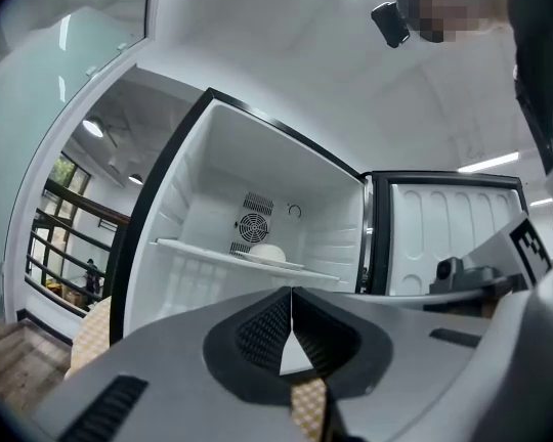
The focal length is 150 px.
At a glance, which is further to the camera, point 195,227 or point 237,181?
point 237,181

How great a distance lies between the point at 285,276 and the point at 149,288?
0.347m

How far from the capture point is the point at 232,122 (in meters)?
0.247

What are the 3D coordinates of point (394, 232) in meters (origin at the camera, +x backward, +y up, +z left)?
(-0.261, -0.026, -0.235)

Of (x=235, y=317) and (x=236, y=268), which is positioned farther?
(x=236, y=268)

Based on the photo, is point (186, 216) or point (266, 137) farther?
point (186, 216)

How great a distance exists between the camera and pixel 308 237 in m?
0.473

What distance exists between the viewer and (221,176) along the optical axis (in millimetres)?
407

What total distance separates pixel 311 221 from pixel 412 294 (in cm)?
33.2

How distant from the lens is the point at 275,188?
1.500ft

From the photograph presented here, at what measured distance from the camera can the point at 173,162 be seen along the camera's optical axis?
17.9 cm

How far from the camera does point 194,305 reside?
13.23 inches

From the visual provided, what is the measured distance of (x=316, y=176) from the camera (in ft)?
1.181

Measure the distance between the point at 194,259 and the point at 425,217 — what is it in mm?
531

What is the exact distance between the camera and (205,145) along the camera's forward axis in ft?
0.899

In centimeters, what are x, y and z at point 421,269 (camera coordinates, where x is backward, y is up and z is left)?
(-22.2, -9.8, -27.6)

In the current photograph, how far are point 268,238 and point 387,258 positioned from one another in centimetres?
30.4

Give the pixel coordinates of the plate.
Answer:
[277, 263]
